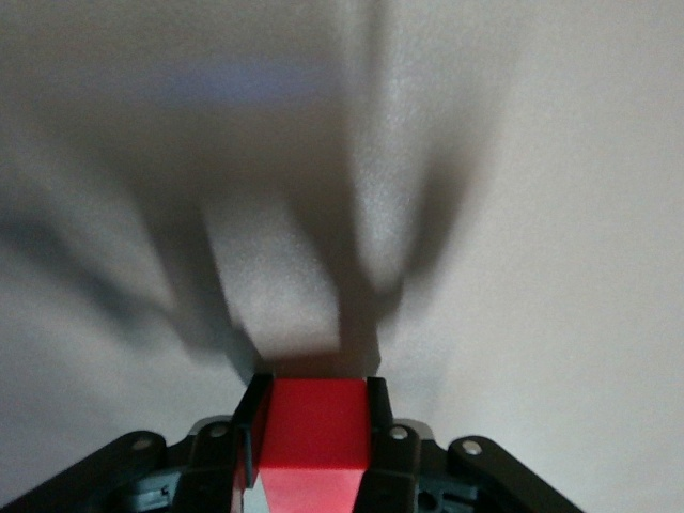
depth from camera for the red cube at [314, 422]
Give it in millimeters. Approximately 130 millimeters.
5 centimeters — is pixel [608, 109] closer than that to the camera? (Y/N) N
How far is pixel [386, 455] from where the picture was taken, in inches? 4.1 inches.
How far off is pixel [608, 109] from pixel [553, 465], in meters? That's roughly 0.206 meters.
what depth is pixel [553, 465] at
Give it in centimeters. It's roughly 22.8 centimeters from the lens.
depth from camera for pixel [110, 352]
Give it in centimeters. 13.6 centimeters or so.
